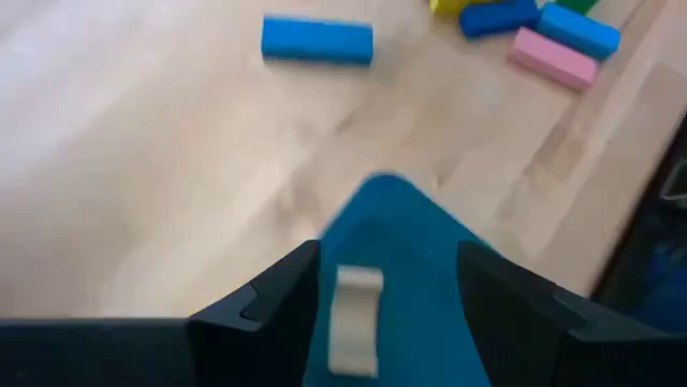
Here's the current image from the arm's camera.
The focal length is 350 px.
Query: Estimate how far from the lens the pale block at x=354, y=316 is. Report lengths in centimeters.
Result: 22 cm.
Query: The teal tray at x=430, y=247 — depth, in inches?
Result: 10 in.
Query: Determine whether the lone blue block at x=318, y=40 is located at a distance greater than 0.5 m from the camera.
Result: No.
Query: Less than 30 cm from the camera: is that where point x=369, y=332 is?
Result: Yes.
